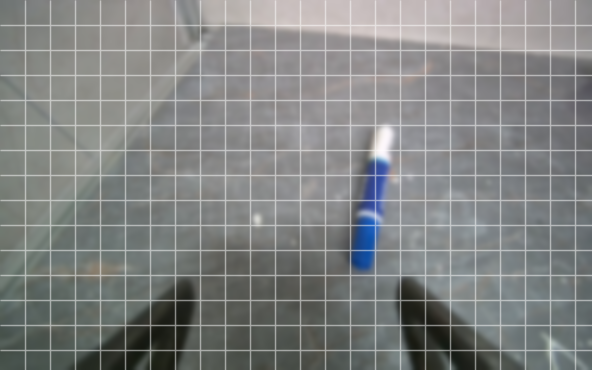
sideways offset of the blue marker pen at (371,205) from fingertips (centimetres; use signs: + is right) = +5.9
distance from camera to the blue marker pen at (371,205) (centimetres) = 15.7
